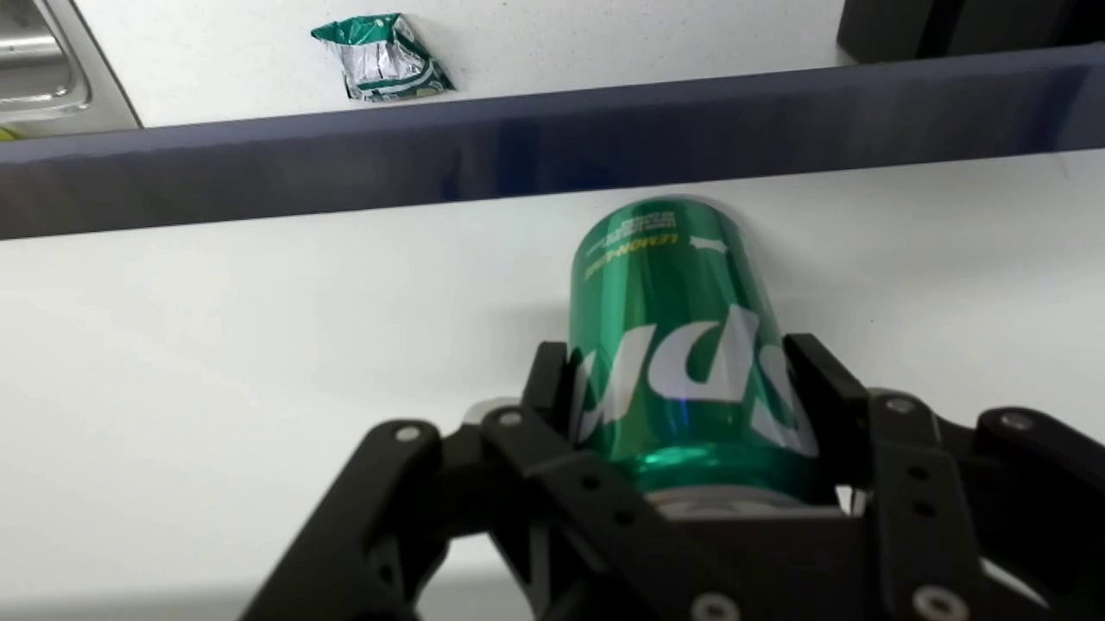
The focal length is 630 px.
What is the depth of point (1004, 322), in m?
0.207
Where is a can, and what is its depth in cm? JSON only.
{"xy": [688, 415], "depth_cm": 12.3}
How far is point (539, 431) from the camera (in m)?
0.114
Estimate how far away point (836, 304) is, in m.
0.205
